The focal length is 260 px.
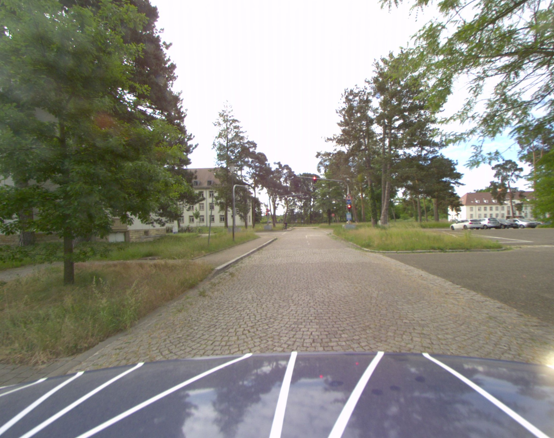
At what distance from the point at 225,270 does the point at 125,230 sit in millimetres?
3293

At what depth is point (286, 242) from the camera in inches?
800

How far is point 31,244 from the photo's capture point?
1481cm

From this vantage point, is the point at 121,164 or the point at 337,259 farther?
the point at 337,259

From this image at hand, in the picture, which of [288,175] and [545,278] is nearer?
[545,278]

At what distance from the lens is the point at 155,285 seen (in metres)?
6.00

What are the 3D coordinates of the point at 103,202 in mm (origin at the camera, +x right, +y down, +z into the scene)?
(-3493, -328, 5465)

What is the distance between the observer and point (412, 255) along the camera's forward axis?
1175 centimetres

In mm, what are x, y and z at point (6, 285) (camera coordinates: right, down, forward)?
(-7140, 1776, 7299)

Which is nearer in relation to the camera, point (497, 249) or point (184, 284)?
point (184, 284)

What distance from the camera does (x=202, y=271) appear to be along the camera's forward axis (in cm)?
787

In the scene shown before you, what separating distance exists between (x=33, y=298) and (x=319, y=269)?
7.39 meters

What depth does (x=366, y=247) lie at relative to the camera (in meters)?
14.6

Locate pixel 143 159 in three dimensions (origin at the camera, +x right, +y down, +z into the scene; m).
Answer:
(-3.62, -1.63, 7.33)

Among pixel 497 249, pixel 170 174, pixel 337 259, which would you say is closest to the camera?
pixel 337 259

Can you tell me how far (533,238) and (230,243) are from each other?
2106 centimetres

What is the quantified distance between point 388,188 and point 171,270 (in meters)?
27.8

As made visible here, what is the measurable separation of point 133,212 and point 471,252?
45.9 ft

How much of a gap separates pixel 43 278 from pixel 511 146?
10.9 metres

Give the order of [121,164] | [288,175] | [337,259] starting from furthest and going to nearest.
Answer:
[288,175] > [337,259] > [121,164]

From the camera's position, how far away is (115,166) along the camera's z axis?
22.1ft

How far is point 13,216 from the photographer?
17.6ft

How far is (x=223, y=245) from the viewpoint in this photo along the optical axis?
1568cm
